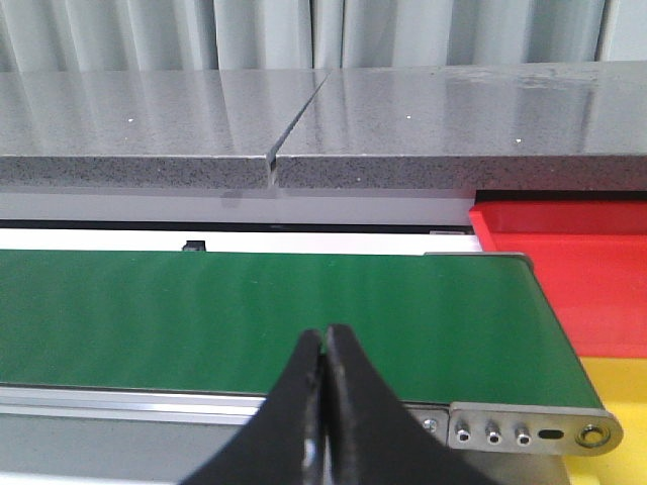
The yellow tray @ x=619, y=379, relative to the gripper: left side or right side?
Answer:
right
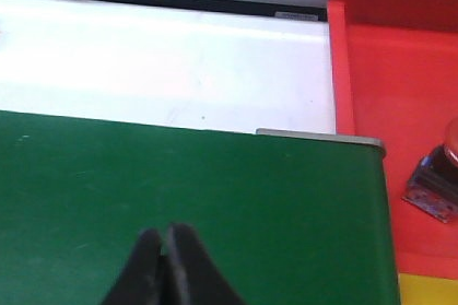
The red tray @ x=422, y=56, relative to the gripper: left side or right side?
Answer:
right
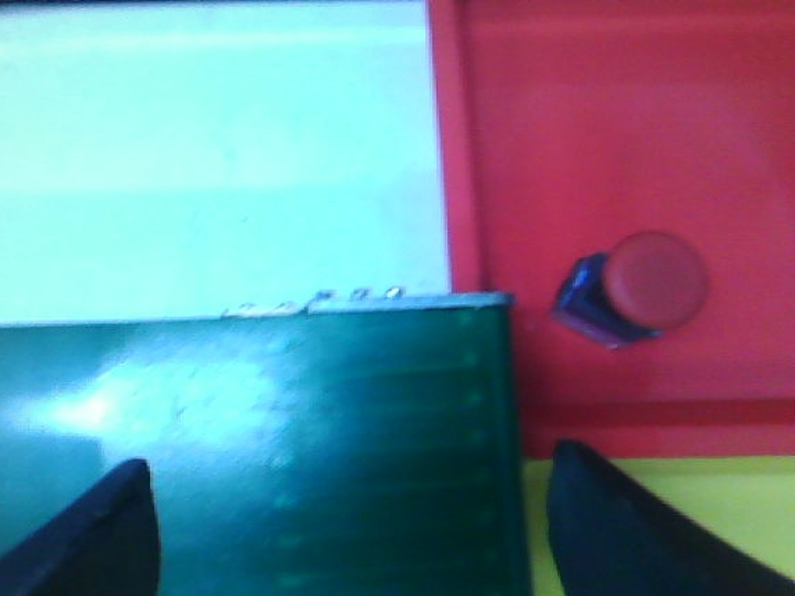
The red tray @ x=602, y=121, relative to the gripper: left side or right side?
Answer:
right
